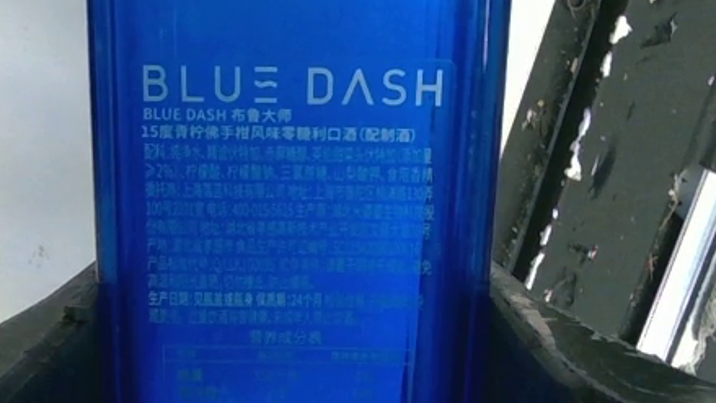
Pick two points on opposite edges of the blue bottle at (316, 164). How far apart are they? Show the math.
Real size: about 5.7 cm
Endpoints: (95, 164), (495, 164)
Size in pixels = 495 - 95 = 400 px
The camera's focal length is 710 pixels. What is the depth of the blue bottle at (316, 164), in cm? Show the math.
Distance from the camera = focal length * real size / size in pixels = 710 * 5.7 / 400 = 10.1 cm
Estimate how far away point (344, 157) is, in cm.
9.9
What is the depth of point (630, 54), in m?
0.238
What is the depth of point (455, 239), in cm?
10.2
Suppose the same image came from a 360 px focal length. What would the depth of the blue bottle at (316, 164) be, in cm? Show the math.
Distance from the camera = focal length * real size / size in pixels = 360 * 5.7 / 400 = 5.1 cm
